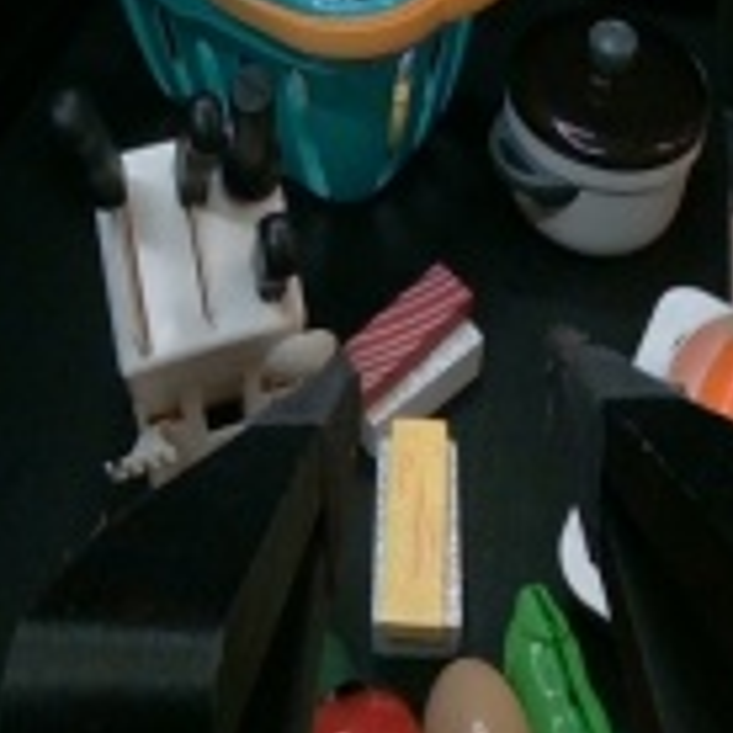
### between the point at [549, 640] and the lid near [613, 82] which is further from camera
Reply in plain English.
The lid near [613, 82], by depth.

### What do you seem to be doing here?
Reaching toward small kitchen items

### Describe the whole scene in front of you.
Two dark gripper jaws reach over a black surface scattered with kitchen items, many of which look like toys. A white knife block with black handles stands on the left, a teal container with an orange rim is at the top, and a pale pot with a dark lid is at the upper right. Between and near the jaws are a yellow-topped block, a red-and-white striped block, a green pod-shaped item, a brown egg-shaped item and something round and red.

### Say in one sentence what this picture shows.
The picture shows an open black gripper over a dark surface with a knife block, a lidded pot, a teal container and various small colorful items that look like play food.

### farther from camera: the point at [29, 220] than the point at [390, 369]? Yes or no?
Yes

